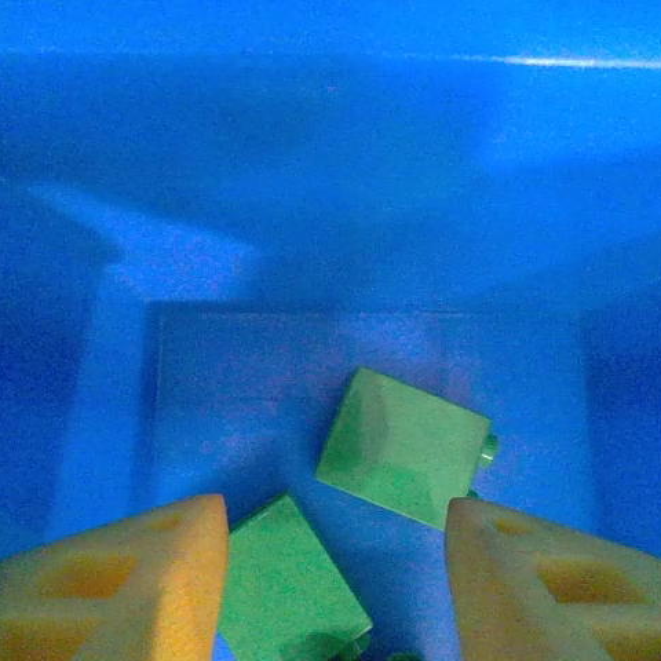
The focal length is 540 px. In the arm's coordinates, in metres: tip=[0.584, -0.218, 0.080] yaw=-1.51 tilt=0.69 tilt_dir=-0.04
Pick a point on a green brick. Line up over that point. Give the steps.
Green brick: pixel (289, 606)
Spot straight below the gripper: (319, 497)
Offset right in the image ≈ -0.009 m
Offset up in the image ≈ -0.026 m
Image right, in the arm's axes = (cos(yaw), sin(yaw)) = (cos(-1.51), sin(-1.51)) = (0.061, -0.998)
Image up, in the arm's axes = (-sin(yaw), cos(yaw)) = (0.998, 0.061)
Move = offset right · image right + offset up · image up = -0.009 · (0.061, -0.998) + (-0.026) · (0.998, 0.061) = (-0.026, 0.007) m
Goal = tip + move = (0.584, -0.218) + (-0.026, 0.007) = (0.558, -0.211) m
Length of the move = √((-0.026)² + 0.007²) = 0.027 m
Lined up already (within 0.02 m)? 0.027 ≥ 0.02, so no
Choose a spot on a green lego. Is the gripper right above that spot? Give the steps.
Green lego: pixel (405, 450)
Spot straight below the gripper: (319, 497)
Offset right in the image ≈ 0.022 m
Offset up in the image ≈ 0.013 m
Image right, in the arm's axes = (cos(yaw), sin(yaw)) = (cos(-1.51), sin(-1.51)) = (0.061, -0.998)
Image up, in the arm's axes = (-sin(yaw), cos(yaw)) = (0.998, 0.061)
Move = offset right · image right + offset up · image up = 0.022 · (0.061, -0.998) + 0.013 · (0.998, 0.061) = (0.014, -0.021) m
Goal = tip + move = (0.584, -0.218) + (0.014, -0.021) = (0.598, -0.239) m
Length of the move = √(0.014² + (-0.021)²) = 0.025 m
Lined up (within 0.02 m)? 0.025 ≥ 0.02, so no
